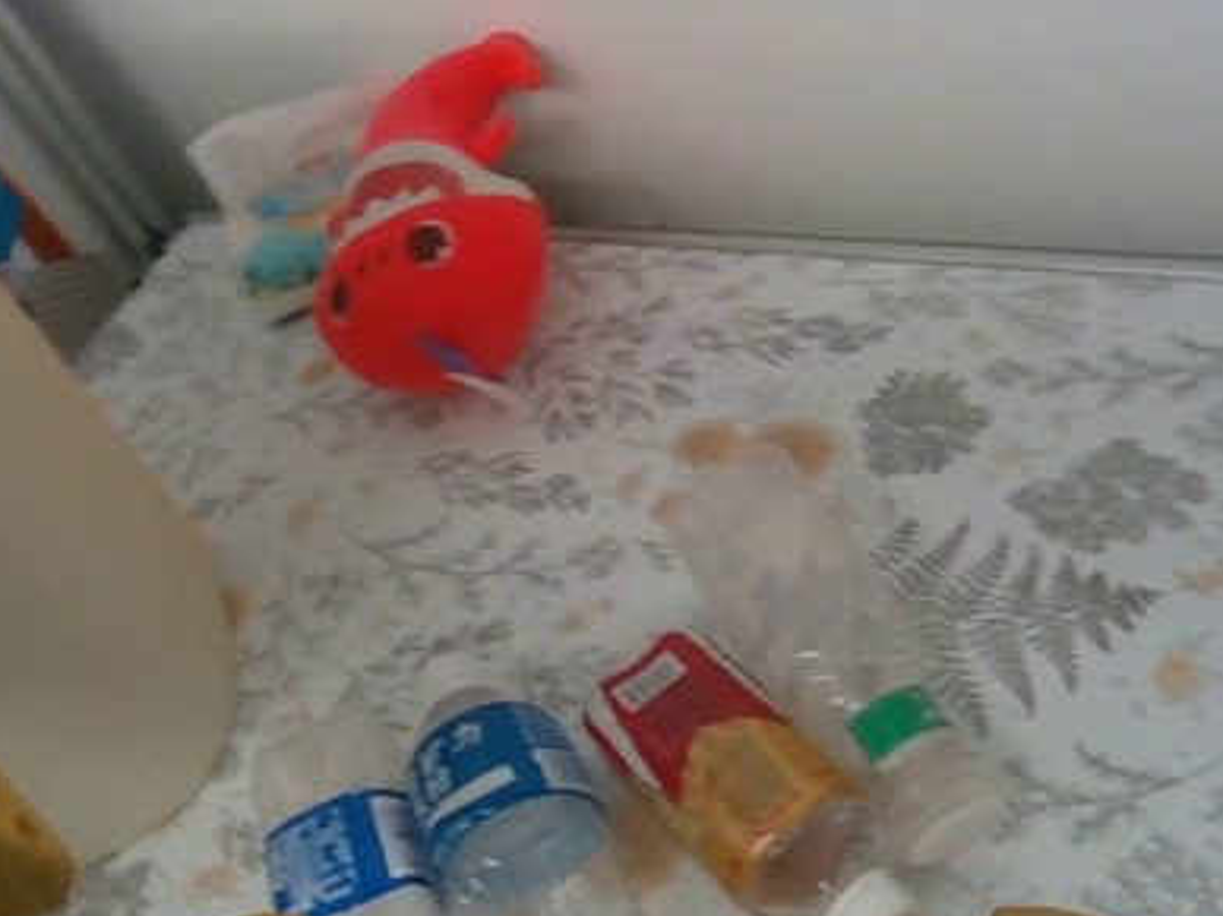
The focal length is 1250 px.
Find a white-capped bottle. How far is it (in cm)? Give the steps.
Pixel: (510, 816)
Opposite edges: (445, 902), (607, 830)
Size in pixels = √((607 − 445)² + (902 − 830)²) = 177 px
Real size ≈ 6.1 cm
Depth = focal length × real size ÷ size in pixels = 1250 × 6.1 ÷ 177 = 43.1 cm
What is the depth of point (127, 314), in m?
0.80
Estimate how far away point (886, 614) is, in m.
0.45
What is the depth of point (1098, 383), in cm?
53.7
